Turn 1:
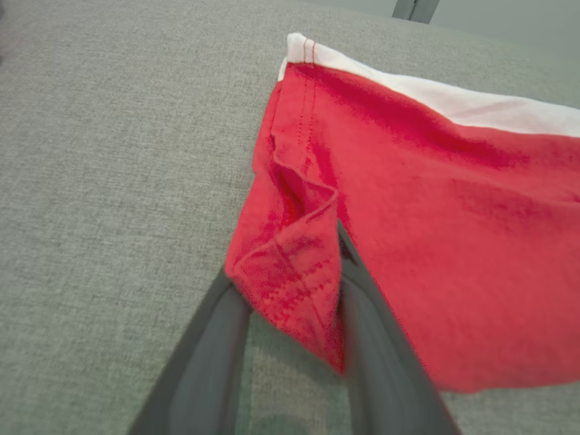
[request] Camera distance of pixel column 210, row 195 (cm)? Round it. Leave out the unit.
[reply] 12
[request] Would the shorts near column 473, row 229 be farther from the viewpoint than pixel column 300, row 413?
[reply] Yes.
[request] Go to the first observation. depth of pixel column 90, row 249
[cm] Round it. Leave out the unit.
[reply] 11
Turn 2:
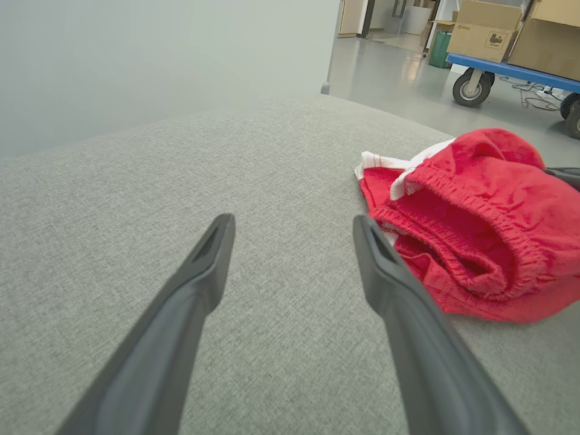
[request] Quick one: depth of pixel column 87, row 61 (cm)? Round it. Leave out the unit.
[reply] 49
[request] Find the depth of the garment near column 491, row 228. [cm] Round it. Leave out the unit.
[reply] 19
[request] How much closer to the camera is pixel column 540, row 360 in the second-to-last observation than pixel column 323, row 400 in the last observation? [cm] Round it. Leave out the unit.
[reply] 3
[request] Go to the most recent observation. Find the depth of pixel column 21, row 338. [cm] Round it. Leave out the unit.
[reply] 13
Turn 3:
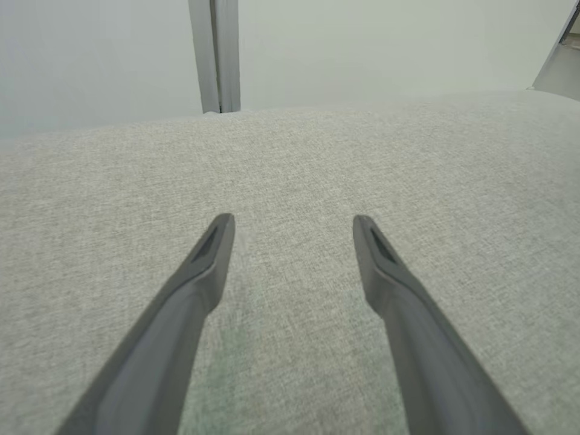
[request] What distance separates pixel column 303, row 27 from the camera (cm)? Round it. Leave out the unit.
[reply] 52
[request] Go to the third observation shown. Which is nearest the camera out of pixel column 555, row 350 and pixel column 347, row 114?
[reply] pixel column 555, row 350
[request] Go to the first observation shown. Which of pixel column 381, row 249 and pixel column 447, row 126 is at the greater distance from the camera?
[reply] pixel column 447, row 126
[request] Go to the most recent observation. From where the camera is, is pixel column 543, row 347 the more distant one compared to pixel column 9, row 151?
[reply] No.
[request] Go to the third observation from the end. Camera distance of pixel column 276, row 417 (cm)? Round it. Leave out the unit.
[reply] 9
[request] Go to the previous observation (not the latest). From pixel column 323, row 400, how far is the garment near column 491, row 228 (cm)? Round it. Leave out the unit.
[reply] 15
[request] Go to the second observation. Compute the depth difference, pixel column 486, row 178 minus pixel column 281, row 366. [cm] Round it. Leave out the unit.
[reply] 7
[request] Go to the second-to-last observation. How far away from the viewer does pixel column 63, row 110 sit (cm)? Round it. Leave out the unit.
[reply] 50
